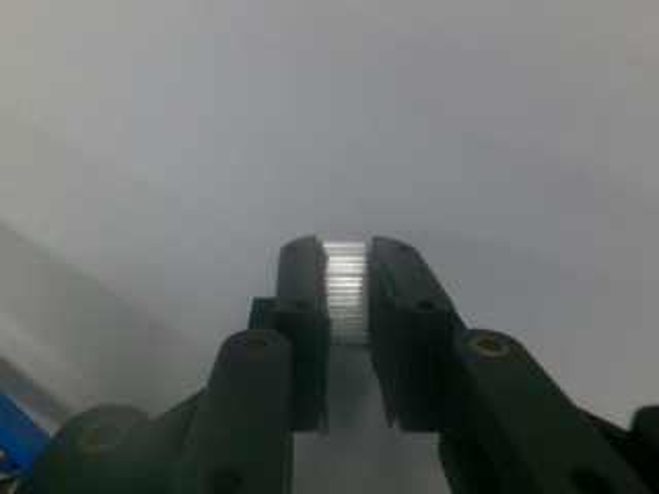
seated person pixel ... Not in view
small staple strip (x, y) ... (344, 289)
